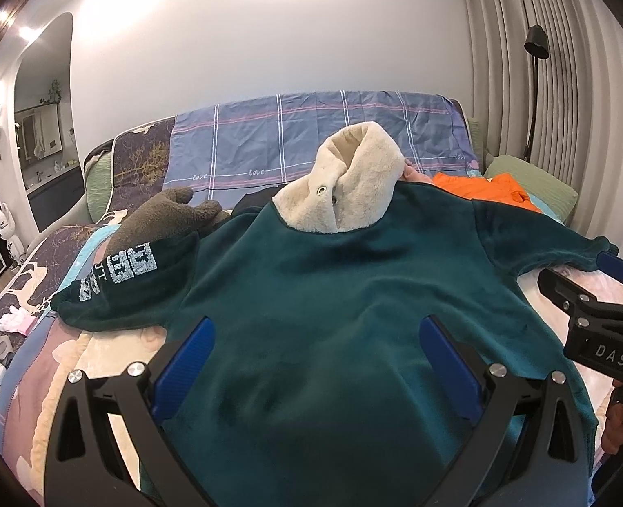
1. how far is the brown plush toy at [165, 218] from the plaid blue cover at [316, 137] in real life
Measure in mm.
864 mm
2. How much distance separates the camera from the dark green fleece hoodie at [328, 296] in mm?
348 mm
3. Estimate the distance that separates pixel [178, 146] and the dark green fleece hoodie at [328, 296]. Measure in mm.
1102 mm
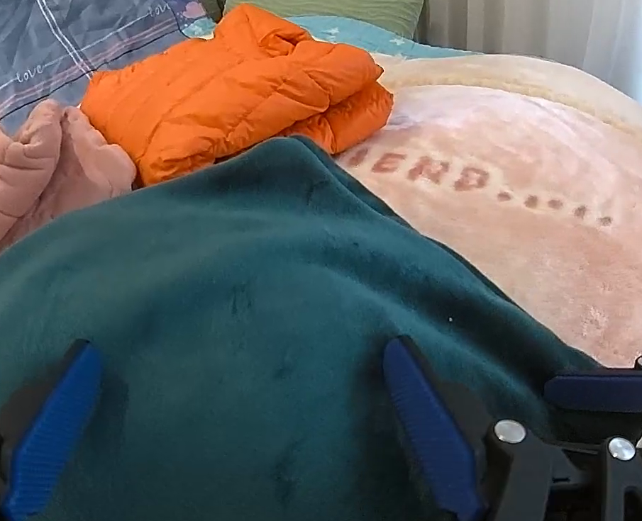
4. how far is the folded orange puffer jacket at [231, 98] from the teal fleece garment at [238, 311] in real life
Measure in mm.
216 mm
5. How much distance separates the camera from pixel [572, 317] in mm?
242 mm
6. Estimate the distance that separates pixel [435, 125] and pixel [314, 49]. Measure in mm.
130 mm
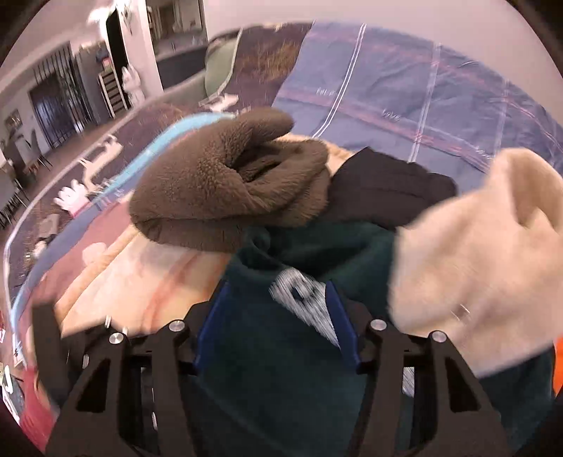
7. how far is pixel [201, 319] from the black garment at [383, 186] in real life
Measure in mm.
265 mm
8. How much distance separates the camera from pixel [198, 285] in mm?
246 mm
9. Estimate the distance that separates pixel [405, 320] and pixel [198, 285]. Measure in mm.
227 mm
